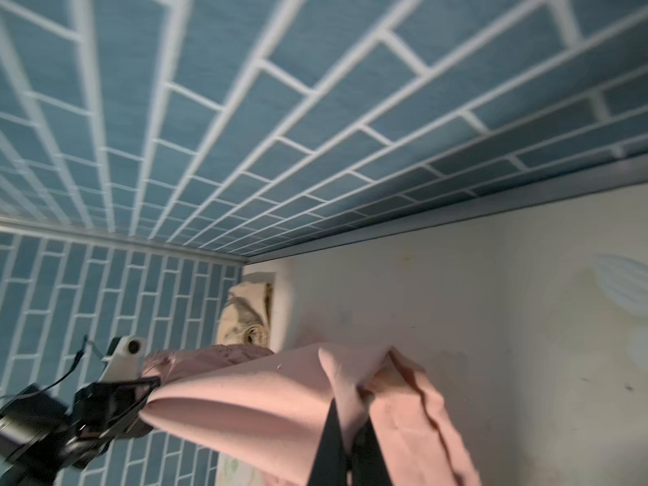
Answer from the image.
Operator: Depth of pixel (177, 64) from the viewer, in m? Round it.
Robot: Roughly 0.18 metres.
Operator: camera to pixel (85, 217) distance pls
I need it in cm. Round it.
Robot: Roughly 60 centimetres.
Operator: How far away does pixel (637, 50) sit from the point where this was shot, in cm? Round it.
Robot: Roughly 12 centimetres.
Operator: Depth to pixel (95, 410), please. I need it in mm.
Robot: Roughly 374 millimetres.
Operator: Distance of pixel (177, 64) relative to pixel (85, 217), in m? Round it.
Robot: Roughly 0.58 metres.
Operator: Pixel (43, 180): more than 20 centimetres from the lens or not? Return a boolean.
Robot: True
